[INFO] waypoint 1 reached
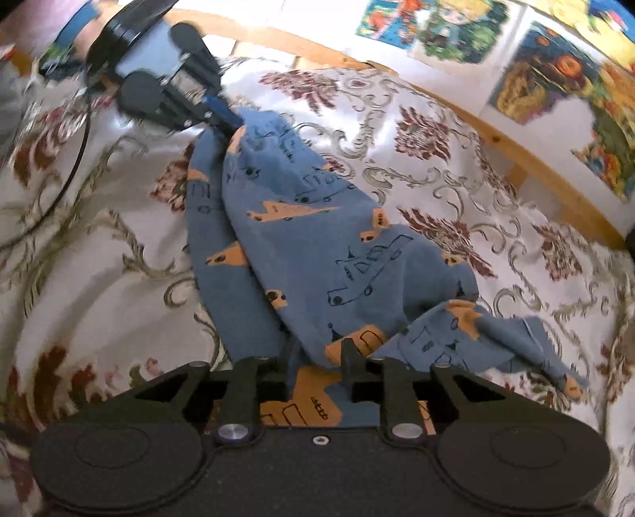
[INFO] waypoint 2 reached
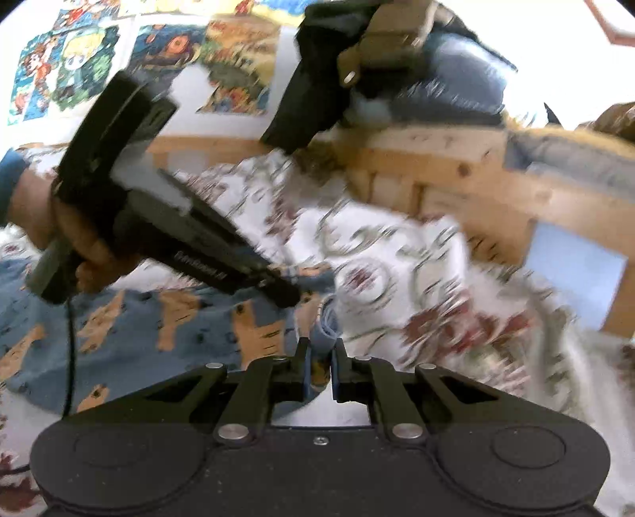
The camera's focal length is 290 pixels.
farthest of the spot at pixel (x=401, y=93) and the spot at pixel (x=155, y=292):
The spot at pixel (x=401, y=93).
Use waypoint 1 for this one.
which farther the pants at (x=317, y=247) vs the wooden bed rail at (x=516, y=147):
The wooden bed rail.
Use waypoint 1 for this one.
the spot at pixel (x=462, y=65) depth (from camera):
26.7 inches.
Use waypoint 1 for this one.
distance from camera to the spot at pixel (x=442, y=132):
23.6 inches.
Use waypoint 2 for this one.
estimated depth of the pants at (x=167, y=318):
9.9 inches.
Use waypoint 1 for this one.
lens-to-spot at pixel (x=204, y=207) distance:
9.8 inches.
